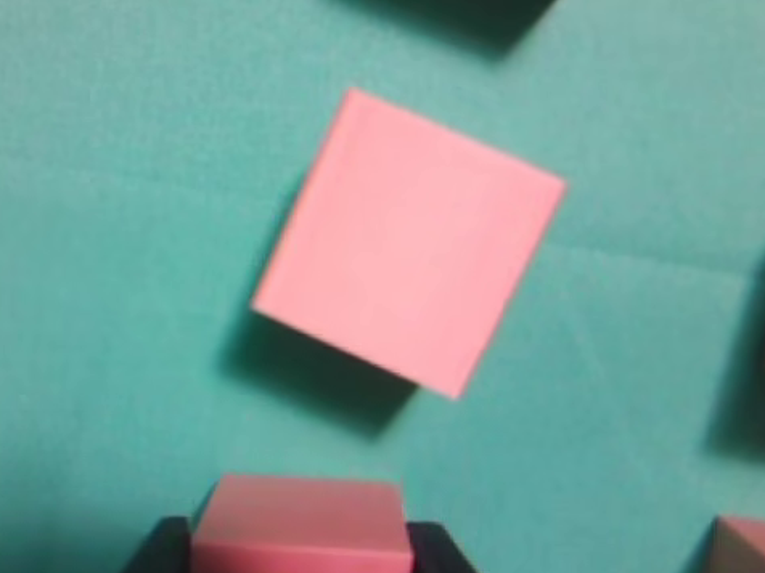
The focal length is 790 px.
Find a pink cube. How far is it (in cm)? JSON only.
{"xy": [417, 223], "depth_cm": 10.1}
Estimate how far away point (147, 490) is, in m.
0.138
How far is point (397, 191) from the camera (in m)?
0.101
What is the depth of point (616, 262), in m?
0.127
